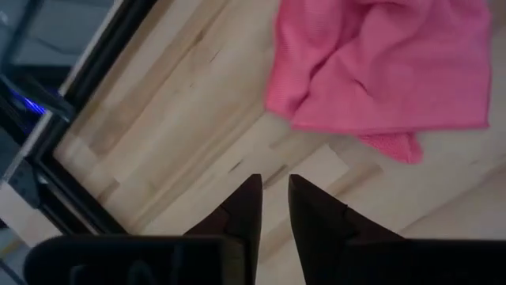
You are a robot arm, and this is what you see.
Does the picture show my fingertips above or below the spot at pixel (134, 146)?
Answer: Below
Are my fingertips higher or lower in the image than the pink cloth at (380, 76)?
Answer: Lower
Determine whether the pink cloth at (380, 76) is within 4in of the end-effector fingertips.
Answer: No
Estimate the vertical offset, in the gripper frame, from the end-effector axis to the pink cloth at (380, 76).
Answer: Up by 1.3in
